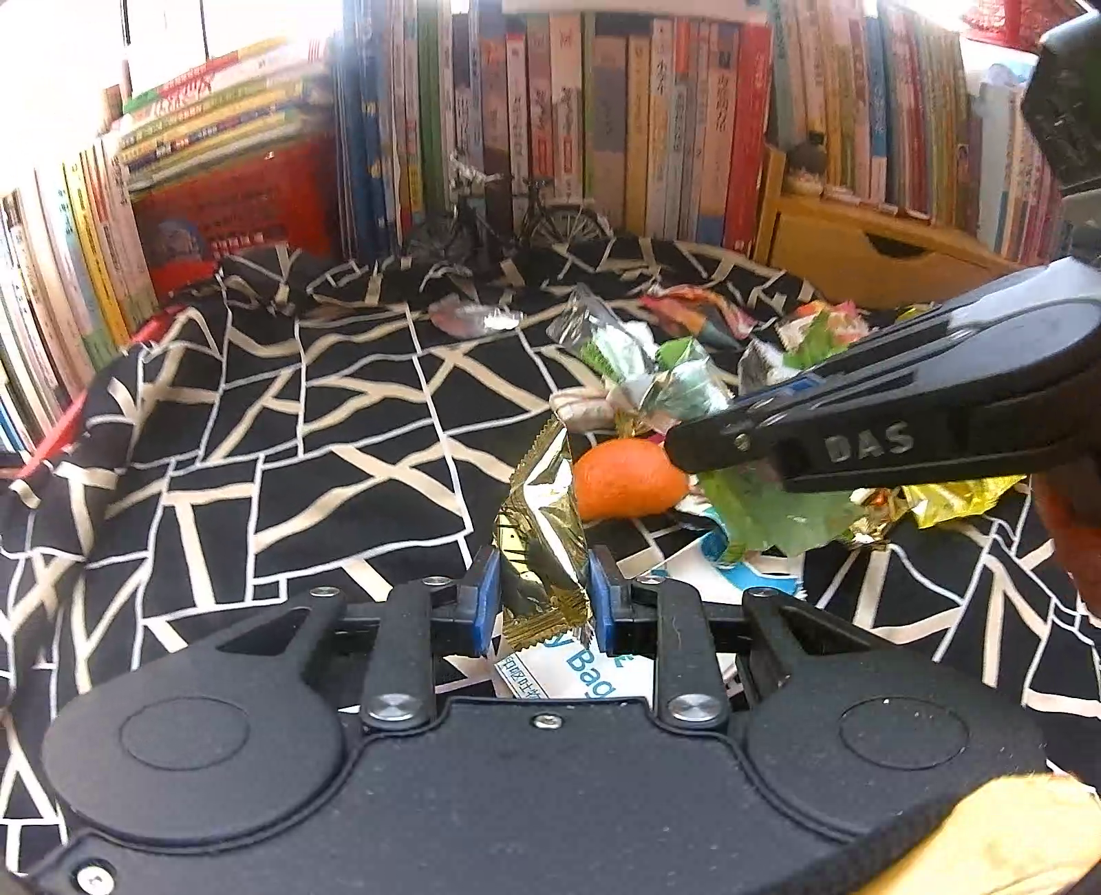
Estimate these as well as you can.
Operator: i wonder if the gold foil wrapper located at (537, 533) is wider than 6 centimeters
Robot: no
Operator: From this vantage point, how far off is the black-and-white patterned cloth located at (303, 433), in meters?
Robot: 0.279 meters
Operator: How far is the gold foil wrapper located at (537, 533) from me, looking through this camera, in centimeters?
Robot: 15.1 centimeters
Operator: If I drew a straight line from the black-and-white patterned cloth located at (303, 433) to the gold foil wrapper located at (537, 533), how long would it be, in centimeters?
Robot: 19.1 centimeters
